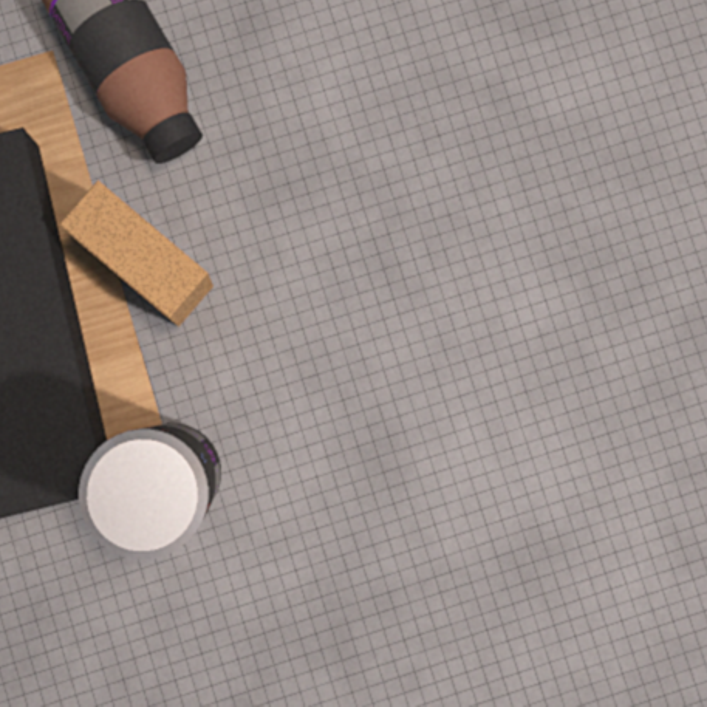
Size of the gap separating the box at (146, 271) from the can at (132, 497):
5.3 cm
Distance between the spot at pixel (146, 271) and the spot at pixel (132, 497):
12.8 cm
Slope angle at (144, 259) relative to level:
0°
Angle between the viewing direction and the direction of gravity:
6°
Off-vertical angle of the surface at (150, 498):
90°
